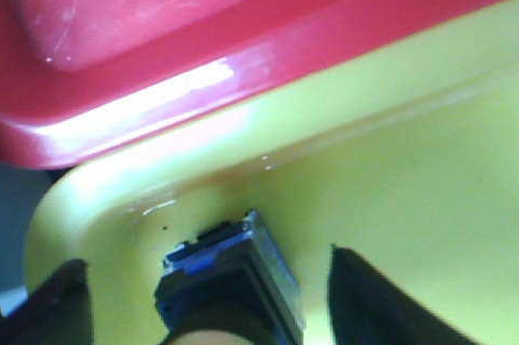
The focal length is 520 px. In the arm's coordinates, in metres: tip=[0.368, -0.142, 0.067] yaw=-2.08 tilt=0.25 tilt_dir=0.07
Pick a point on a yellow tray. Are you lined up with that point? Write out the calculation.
Yellow tray: at (404, 153)
Where the gripper would land: (214, 295)
Offset right in the picture ≈ 0.050 m
Offset up in the picture ≈ 0.026 m
Picture right, in the arm's axes = (cos(yaw), sin(yaw)) = (cos(-2.08), sin(-2.08)) = (-0.487, -0.873)
Picture up, in the arm's axes = (-sin(yaw), cos(yaw)) = (0.873, -0.487)
Move = offset right * picture right + offset up * picture up = 0.050 * (-0.487, -0.873) + 0.026 * (0.873, -0.487) = (-0.002, -0.056) m
Target = tip + move = (0.368, -0.142) + (-0.002, -0.056) = (0.366, -0.198) m
Distance to move = sqrt((-0.002)^2 + (-0.056)^2) = 0.056 m
Lined up (within 0.02 m)? 0.056 >= 0.02, so no
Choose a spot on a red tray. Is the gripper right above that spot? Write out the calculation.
Red tray: at (59, 34)
Where the gripper would land: (214, 295)
Offset right in the picture ≈ -0.048 m
Offset up in the picture ≈ 0.061 m
Picture right, in the arm's axes = (cos(yaw), sin(yaw)) = (cos(-2.08), sin(-2.08)) = (-0.487, -0.873)
Picture up, in the arm's axes = (-sin(yaw), cos(yaw)) = (0.873, -0.487)
Move = offset right * picture right + offset up * picture up = -0.048 * (-0.487, -0.873) + 0.061 * (0.873, -0.487) = (0.077, 0.012) m
Target = tip + move = (0.368, -0.142) + (0.077, 0.012) = (0.445, -0.130) m
Distance to move = sqrt(0.077^2 + 0.012^2) = 0.078 m
Lined up (within 0.02 m)? 0.078 >= 0.02, so no
